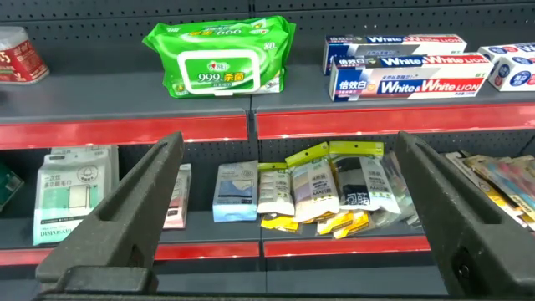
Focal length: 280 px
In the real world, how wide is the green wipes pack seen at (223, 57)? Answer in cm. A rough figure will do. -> Probably around 11 cm.
